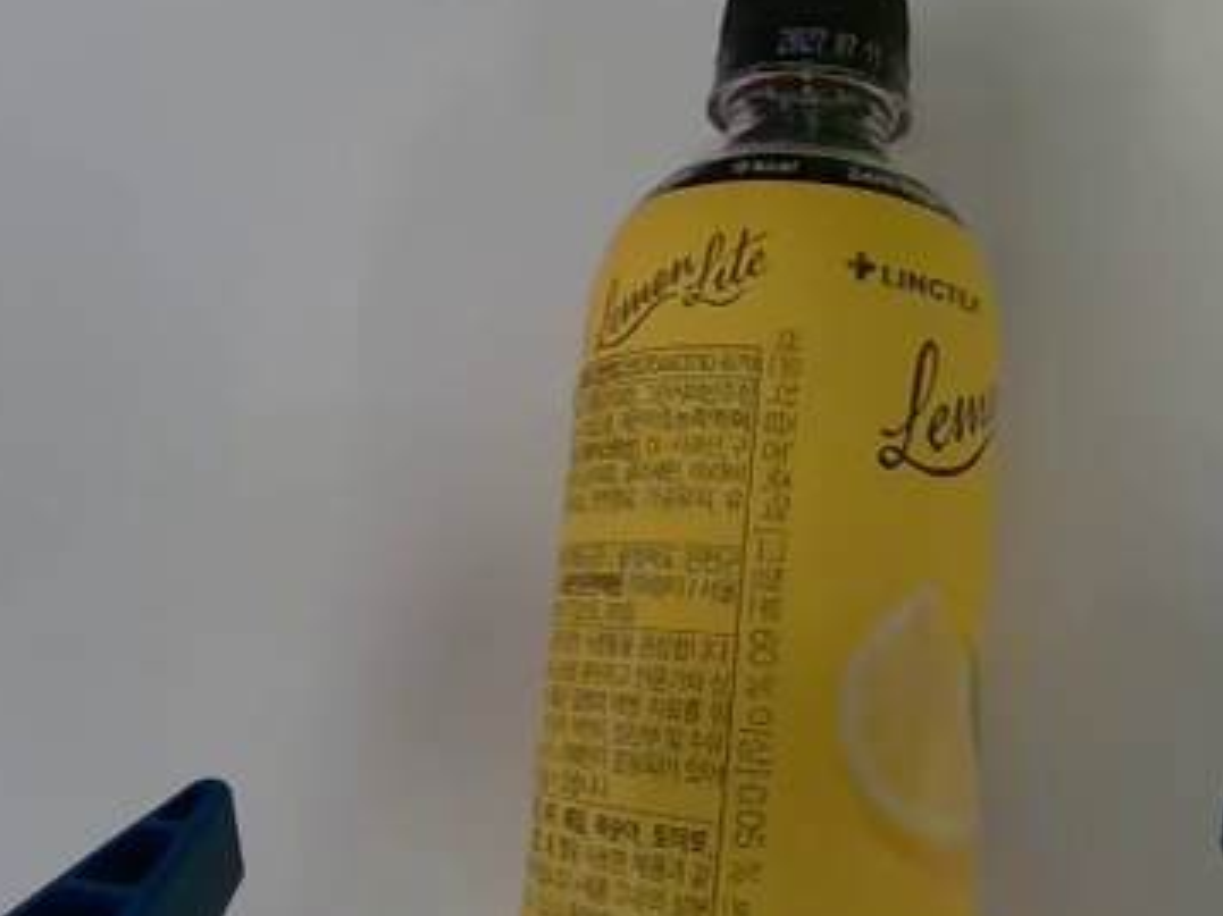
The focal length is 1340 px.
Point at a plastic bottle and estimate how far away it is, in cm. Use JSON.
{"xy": [757, 822], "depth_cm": 16.3}
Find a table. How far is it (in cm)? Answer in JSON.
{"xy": [298, 451], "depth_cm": 25.5}
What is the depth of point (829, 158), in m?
0.19
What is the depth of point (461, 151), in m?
0.26
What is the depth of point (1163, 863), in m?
0.21
